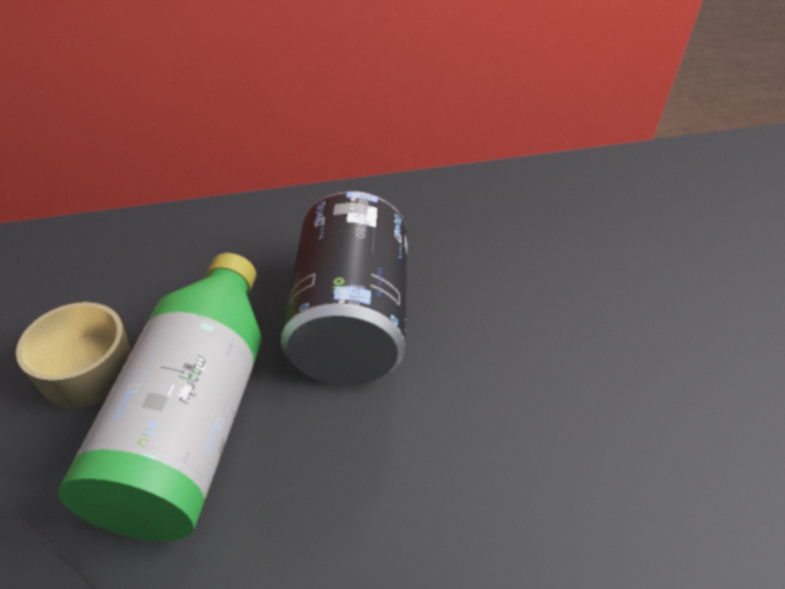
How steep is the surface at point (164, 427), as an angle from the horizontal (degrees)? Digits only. 26
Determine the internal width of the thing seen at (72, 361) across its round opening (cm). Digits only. 5.4
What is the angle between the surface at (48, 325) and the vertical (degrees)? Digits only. 3
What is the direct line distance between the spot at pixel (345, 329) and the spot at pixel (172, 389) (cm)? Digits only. 9.8
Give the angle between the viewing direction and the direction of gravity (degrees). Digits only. 43
